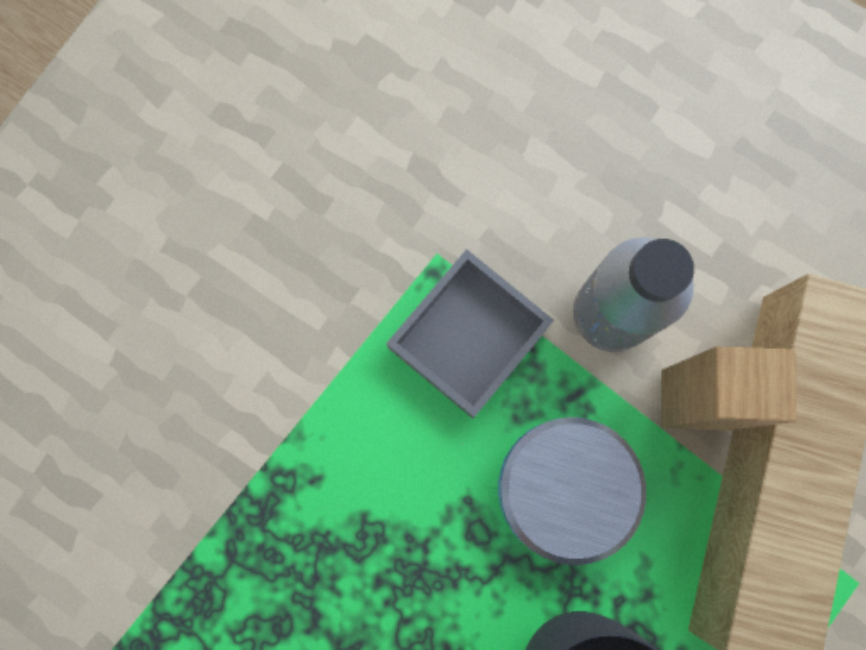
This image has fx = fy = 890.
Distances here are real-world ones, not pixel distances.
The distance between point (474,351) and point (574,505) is 4.5 inches.
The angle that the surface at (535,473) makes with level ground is 0°.
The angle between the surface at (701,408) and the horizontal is 90°.
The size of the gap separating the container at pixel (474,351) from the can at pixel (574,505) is 1.1 inches.
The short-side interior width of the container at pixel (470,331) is 2.4 inches.
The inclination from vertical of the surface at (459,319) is 90°.
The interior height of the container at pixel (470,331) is 0.8 inches.
